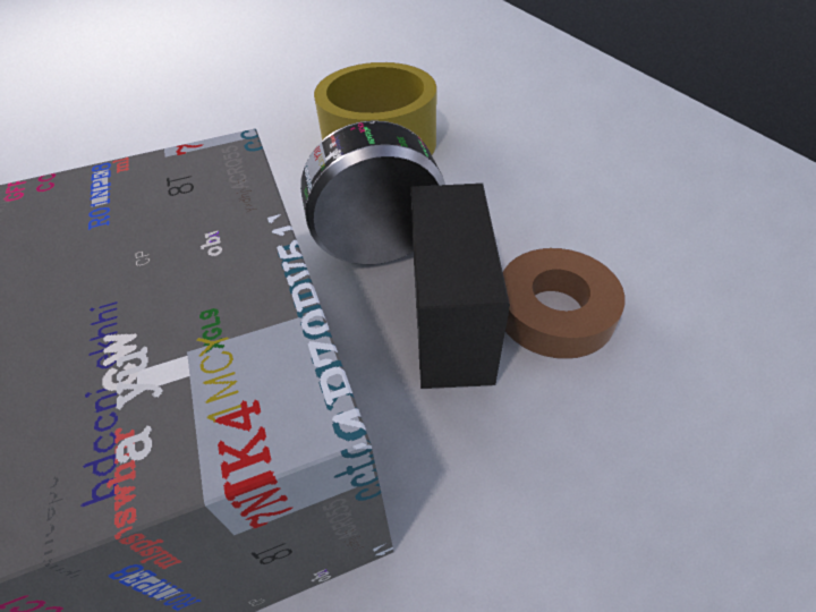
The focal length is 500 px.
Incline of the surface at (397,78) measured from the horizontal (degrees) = 90°
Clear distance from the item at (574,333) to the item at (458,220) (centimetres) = 0.8 cm
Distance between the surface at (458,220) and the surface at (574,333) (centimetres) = 8.4 cm
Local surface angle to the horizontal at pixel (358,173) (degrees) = 90°
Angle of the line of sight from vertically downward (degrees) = 41°
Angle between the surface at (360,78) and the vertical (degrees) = 0°
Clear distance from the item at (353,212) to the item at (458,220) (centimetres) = 0.9 cm
